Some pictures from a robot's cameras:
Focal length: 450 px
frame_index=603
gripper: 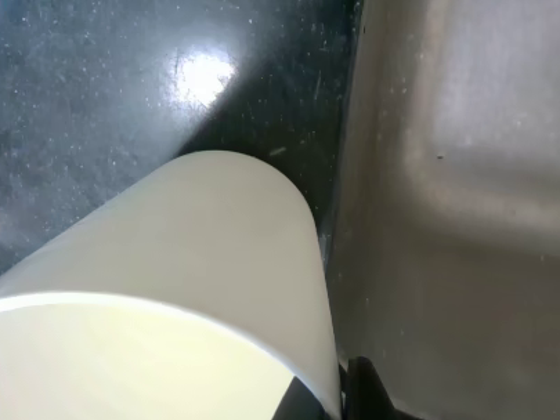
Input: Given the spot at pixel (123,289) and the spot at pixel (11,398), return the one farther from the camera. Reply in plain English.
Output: The spot at pixel (11,398) is the more distant one.
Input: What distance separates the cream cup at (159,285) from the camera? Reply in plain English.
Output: Roughly 77 mm from the viewpoint.
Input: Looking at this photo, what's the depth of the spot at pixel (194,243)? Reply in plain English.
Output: That's 92 mm.
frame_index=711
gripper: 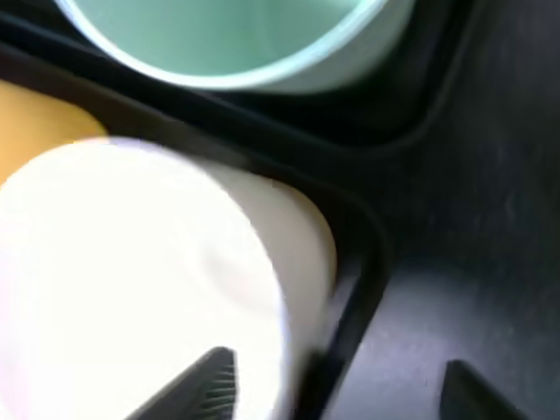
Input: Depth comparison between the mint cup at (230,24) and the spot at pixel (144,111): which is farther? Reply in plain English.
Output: That would be the spot at pixel (144,111).
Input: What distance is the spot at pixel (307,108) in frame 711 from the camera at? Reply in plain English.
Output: About 162 mm from the camera.
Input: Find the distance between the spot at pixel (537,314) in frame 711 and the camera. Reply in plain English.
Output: Looks like 152 mm.
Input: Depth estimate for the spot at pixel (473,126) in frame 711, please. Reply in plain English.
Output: About 147 mm from the camera.
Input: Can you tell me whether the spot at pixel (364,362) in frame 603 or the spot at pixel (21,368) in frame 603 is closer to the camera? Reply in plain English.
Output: Going with the spot at pixel (364,362) in frame 603.
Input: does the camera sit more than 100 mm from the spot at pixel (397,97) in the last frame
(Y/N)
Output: Y
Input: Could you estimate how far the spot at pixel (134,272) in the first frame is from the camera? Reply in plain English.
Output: The camera is 79 mm from the spot at pixel (134,272) in the first frame.
